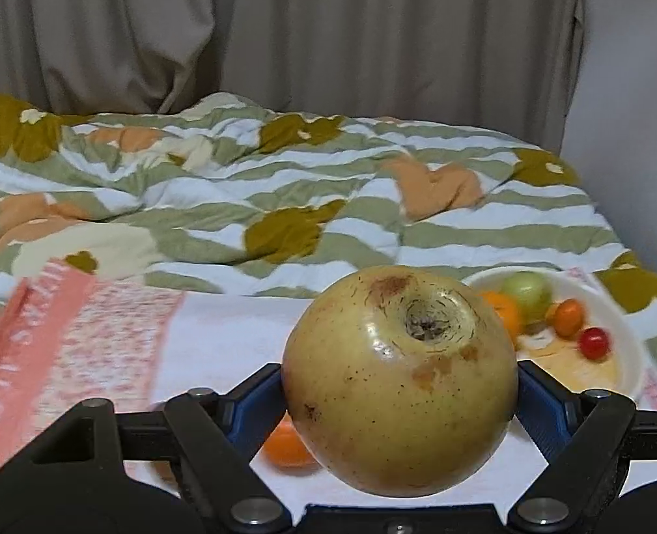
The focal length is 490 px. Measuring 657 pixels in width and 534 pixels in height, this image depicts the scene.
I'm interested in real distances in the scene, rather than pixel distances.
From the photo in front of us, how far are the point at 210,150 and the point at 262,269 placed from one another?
1.494 ft

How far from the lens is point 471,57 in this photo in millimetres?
1403

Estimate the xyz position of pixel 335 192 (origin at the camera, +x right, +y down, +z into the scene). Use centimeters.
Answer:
(1.4, -15.4, 100.4)

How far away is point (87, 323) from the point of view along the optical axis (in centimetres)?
45.1

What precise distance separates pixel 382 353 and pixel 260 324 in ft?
1.169

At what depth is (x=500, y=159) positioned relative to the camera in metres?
1.152

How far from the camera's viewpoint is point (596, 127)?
47.00 inches

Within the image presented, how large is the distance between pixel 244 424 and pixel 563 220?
983mm

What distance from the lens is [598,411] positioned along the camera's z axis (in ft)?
0.288

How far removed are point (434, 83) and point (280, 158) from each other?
62.7 cm

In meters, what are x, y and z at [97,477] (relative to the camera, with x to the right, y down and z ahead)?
(-0.039, 0.034, 0.068)

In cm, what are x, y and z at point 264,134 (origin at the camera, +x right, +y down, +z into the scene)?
(-17.1, -33.7, 121.3)

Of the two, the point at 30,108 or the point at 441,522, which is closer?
the point at 441,522

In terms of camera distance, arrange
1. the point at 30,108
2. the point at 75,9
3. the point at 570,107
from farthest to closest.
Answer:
the point at 570,107, the point at 75,9, the point at 30,108

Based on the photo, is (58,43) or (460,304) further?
(58,43)

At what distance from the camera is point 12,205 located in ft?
2.842

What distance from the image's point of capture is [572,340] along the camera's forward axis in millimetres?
435

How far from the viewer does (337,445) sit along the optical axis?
11.8 cm

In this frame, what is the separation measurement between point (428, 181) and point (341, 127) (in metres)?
0.364

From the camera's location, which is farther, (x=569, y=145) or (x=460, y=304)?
(x=569, y=145)

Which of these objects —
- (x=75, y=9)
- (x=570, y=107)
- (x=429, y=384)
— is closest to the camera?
(x=429, y=384)

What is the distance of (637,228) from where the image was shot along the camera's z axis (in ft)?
3.441

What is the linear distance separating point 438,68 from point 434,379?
148.9 cm
